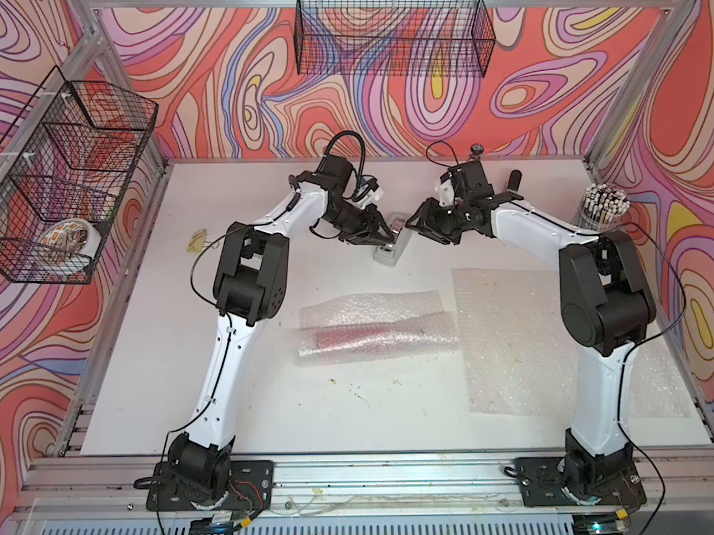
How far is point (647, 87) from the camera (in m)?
1.050
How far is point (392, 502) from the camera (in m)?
0.741
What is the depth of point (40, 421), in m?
0.799
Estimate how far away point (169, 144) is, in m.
1.222
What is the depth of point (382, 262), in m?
1.012
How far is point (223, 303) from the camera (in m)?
0.655
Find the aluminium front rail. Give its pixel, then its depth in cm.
(465, 508), 73.4 cm
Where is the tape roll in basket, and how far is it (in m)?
(79, 235), 0.730 m
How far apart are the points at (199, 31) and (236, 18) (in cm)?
8.7
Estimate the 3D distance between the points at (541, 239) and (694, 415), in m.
0.518
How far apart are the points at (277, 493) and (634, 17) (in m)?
1.157
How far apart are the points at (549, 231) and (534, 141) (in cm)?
67.6
